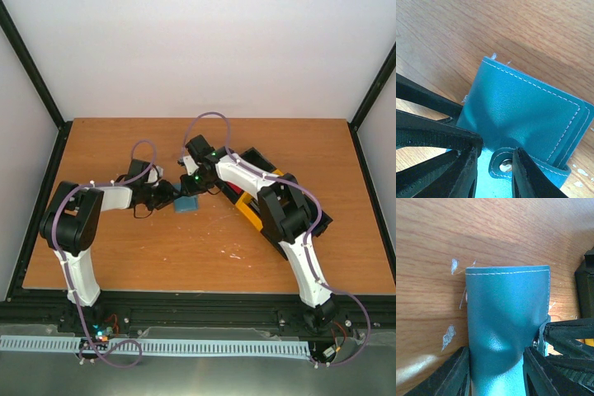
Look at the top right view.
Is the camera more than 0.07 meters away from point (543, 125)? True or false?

true

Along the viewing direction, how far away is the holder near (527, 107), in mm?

Roughly 96 millimeters.

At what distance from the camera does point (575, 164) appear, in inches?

It's 4.2 inches away.

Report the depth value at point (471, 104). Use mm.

Somewhere near 110 millimeters.

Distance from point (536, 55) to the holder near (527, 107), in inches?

Roughly 1.6 inches.

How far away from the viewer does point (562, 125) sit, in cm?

Approximately 9.3 centimeters.

